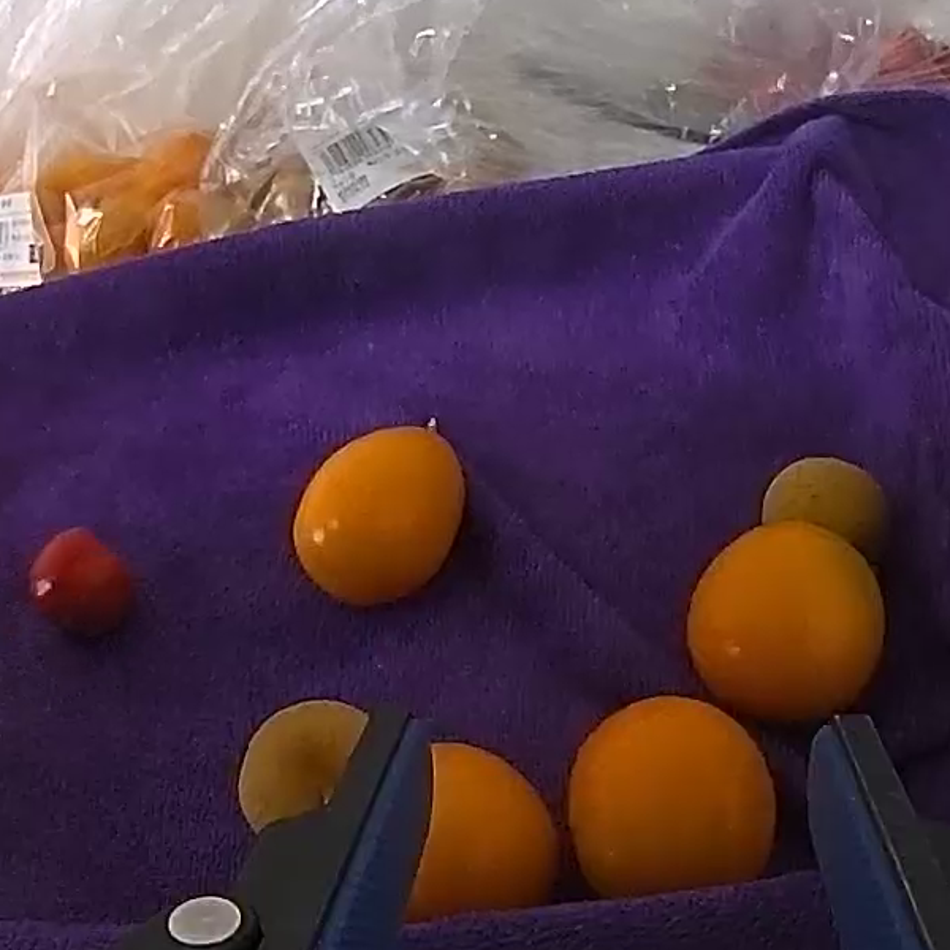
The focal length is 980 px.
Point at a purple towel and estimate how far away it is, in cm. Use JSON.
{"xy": [224, 379], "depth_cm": 26.1}
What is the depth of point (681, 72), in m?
0.28
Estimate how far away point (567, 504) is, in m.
0.21
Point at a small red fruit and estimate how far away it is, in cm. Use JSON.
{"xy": [81, 580], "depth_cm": 19.0}
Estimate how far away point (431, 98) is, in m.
0.28
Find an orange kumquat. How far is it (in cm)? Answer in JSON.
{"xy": [382, 513], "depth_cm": 18.6}
